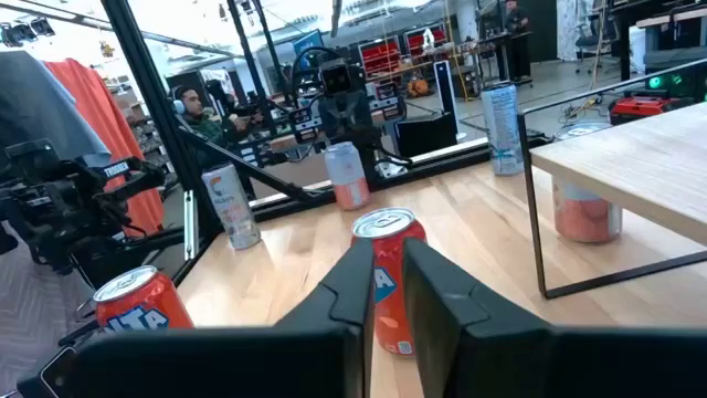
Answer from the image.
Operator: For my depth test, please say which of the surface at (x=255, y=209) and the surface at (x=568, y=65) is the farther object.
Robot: the surface at (x=568, y=65)
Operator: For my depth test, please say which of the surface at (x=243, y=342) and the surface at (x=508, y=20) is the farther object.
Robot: the surface at (x=508, y=20)
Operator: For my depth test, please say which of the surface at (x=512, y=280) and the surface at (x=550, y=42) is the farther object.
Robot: the surface at (x=550, y=42)
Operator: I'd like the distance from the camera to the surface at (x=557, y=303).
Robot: ~0.329 m
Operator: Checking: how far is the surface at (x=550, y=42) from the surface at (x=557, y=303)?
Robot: ~5.805 m
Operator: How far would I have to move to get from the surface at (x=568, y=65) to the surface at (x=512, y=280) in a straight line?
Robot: ~5.886 m
